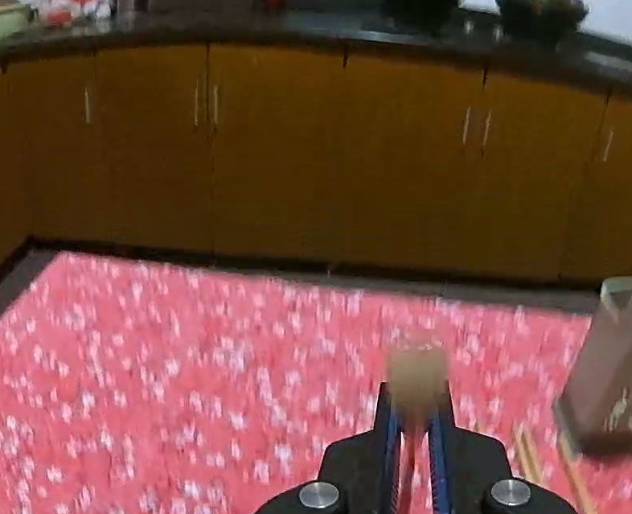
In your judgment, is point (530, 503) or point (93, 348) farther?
point (93, 348)

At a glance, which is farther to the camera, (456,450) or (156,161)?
(156,161)

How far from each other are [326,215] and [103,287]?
1.09 metres

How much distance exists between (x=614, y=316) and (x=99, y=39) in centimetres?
148.7

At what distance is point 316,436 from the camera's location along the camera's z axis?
0.30m

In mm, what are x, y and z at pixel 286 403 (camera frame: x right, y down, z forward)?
(-22, 97, 324)

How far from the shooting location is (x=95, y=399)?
0.32 metres

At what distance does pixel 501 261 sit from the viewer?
1.50 m

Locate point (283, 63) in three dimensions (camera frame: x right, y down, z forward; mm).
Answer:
(-103, -516, 1269)

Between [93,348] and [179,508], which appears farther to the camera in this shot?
[93,348]

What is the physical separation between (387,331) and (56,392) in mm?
263

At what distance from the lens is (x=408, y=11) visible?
1365 millimetres

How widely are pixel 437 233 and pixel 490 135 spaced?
343mm

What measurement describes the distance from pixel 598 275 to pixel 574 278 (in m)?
0.09

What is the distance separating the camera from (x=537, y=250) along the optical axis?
146.5 cm

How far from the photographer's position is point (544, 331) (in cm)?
39.2

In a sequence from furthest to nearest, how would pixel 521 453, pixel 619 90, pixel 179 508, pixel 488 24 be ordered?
1. pixel 488 24
2. pixel 619 90
3. pixel 521 453
4. pixel 179 508

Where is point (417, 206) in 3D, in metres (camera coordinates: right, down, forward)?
(0.297, -0.150, 1.436)

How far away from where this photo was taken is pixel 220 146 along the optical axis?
1407mm

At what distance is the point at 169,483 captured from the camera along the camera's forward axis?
26.4 cm

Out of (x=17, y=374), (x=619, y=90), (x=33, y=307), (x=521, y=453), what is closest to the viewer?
(x=521, y=453)

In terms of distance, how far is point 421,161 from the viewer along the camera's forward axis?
1.36 meters

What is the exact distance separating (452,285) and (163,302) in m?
1.30
